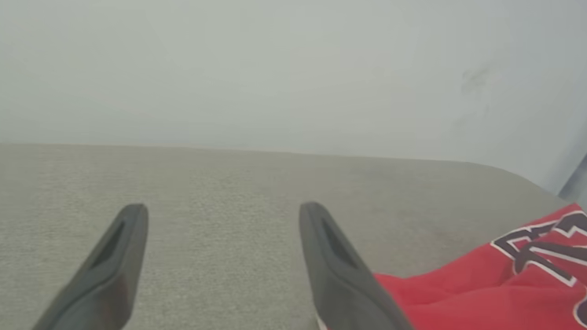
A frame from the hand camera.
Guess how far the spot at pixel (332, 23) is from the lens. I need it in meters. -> 0.64 m.
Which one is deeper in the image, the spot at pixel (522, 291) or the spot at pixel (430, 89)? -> It would be the spot at pixel (430, 89).
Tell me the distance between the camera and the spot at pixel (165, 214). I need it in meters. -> Approximately 0.31 m.
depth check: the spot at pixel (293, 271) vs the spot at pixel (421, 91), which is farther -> The spot at pixel (421, 91) is the more distant one.
